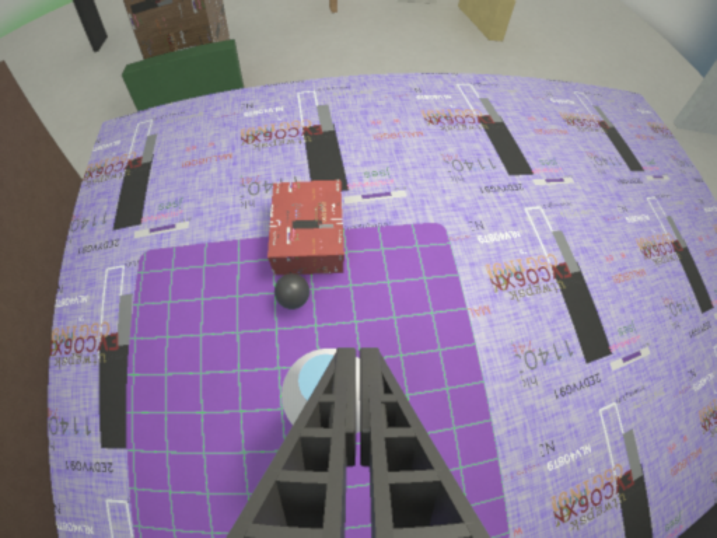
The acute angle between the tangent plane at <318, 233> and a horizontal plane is 0 deg.
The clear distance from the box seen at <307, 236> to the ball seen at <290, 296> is 1 centimeter.
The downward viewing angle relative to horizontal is 63 deg.
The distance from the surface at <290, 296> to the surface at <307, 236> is 7 centimeters.
